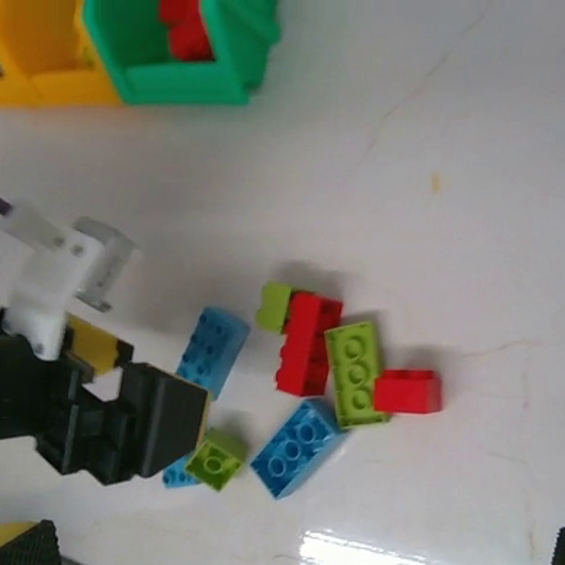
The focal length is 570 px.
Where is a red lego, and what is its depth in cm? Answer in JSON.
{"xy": [403, 391], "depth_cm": 32.1}
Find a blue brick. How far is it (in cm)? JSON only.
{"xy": [311, 435], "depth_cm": 37.1}
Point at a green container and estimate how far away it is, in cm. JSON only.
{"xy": [128, 32], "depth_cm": 42.7}
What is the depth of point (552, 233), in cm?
31.2
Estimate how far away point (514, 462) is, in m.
0.318
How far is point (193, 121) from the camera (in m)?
0.451
